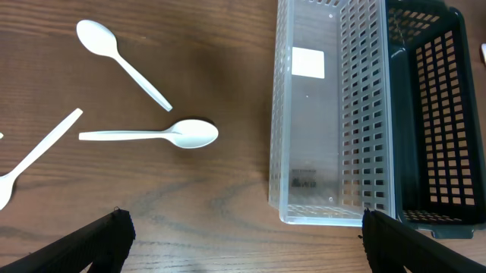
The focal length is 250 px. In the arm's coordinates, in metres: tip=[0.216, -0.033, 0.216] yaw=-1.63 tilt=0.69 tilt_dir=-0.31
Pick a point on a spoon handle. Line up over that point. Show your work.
Spoon handle: at (144, 83)
Spot straight below the gripper: (208, 199)
Gap right in the picture ≈ -0.088 m
Gap up in the picture ≈ 0.146 m
Picture right, in the arm's axes = (cos(yaw), sin(yaw)) = (cos(-1.63), sin(-1.63)) = (-0.059, -0.998)
Picture up, in the arm's axes = (-sin(yaw), cos(yaw)) = (0.998, -0.059)
Move = gap right × picture right + gap up × picture up = -0.088 × (-0.059, -0.998) + 0.146 × (0.998, -0.059) = (0.151, 0.079) m
Goal = tip + move = (0.216, -0.033) + (0.151, 0.079) = (0.367, 0.046) m
Distance to move = √(0.151² + 0.079²) = 0.170 m
Lined up before the move (within 0.02 m)? 0.170 ≥ 0.02, so no
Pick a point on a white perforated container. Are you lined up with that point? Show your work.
White perforated container: at (331, 164)
Spot straight below the gripper: (208, 199)
Gap right in the picture ≈ 0.173 m
Gap up in the picture ≈ 0.048 m
Picture right, in the arm's axes = (cos(yaw), sin(yaw)) = (cos(-1.63), sin(-1.63)) = (-0.059, -0.998)
Picture up, in the arm's axes = (-sin(yaw), cos(yaw)) = (0.998, -0.059)
Move = gap right × picture right + gap up × picture up = 0.173 × (-0.059, -0.998) + 0.048 × (0.998, -0.059) = (0.038, -0.175) m
Goal = tip + move = (0.216, -0.033) + (0.038, -0.175) = (0.254, -0.208) m
Distance to move = √(0.038² + (-0.175)²) = 0.179 m
Lined up (within 0.02 m)? 0.179 ≥ 0.02, so no
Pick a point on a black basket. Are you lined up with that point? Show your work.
Black basket: at (437, 146)
Spot straight below the gripper: (208, 199)
Gap right in the picture ≈ 0.321 m
Gap up in the picture ≈ 0.073 m
Picture right, in the arm's axes = (cos(yaw), sin(yaw)) = (cos(-1.63), sin(-1.63)) = (-0.059, -0.998)
Picture up, in the arm's axes = (-sin(yaw), cos(yaw)) = (0.998, -0.059)
Move = gap right × picture right + gap up × picture up = 0.321 × (-0.059, -0.998) + 0.073 × (0.998, -0.059) = (0.054, -0.325) m
Goal = tip + move = (0.216, -0.033) + (0.054, -0.325) = (0.270, -0.358) m
Distance to move = √(0.054² + (-0.325)²) = 0.329 m
Lined up (within 0.02 m)? 0.329 ≥ 0.02, so no
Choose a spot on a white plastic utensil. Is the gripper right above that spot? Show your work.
White plastic utensil: at (191, 133)
Spot straight below the gripper: (208, 199)
Gap right in the picture ≈ -0.024 m
Gap up in the picture ≈ 0.082 m
Picture right, in the arm's axes = (cos(yaw), sin(yaw)) = (cos(-1.63), sin(-1.63)) = (-0.059, -0.998)
Picture up, in the arm's axes = (-sin(yaw), cos(yaw)) = (0.998, -0.059)
Move = gap right × picture right + gap up × picture up = -0.024 × (-0.059, -0.998) + 0.082 × (0.998, -0.059) = (0.083, 0.019) m
Goal = tip + move = (0.216, -0.033) + (0.083, 0.019) = (0.299, -0.014) m
Distance to move = √(0.083² + 0.019²) = 0.085 m
Lined up (within 0.02 m)? 0.085 ≥ 0.02, so no
